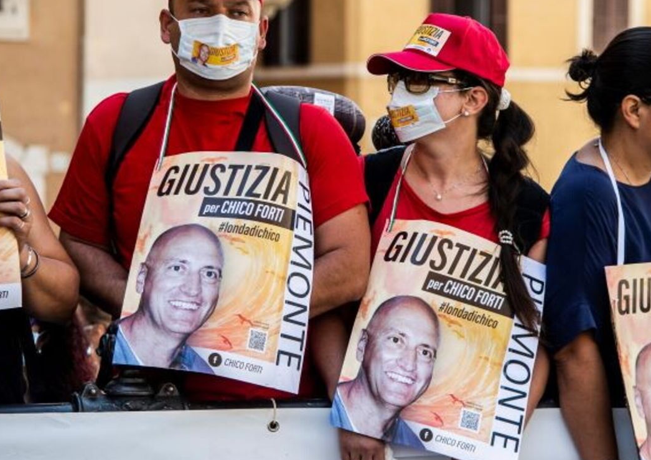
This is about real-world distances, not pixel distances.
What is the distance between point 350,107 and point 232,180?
1051 mm

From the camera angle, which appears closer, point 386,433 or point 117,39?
point 386,433

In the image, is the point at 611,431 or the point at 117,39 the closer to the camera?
the point at 611,431

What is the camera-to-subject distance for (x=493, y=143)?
440 centimetres

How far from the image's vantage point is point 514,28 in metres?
32.3

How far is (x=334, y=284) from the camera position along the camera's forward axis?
13.7ft

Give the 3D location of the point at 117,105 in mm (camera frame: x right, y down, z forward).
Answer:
(-543, -325, 4396)

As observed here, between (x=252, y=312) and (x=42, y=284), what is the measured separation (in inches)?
20.3

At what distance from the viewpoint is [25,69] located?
1453 centimetres

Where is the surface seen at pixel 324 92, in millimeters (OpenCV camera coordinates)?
(-3, -433, 5290)

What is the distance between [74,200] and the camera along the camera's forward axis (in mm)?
4363

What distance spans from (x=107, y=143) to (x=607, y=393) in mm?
1432

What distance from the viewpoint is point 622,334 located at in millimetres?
4238

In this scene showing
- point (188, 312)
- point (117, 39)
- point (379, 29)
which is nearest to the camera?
point (188, 312)

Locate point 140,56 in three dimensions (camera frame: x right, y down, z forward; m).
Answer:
(-1.57, -1.48, 14.31)

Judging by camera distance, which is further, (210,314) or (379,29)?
(379,29)

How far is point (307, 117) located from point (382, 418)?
79 centimetres

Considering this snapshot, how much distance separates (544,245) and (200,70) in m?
0.98

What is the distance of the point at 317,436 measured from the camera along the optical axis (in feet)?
13.8

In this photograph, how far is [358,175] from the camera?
4.29 meters

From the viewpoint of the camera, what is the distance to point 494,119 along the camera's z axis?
14.4ft

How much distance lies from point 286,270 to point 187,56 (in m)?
0.61

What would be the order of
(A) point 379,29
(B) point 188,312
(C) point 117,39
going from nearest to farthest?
(B) point 188,312 → (C) point 117,39 → (A) point 379,29
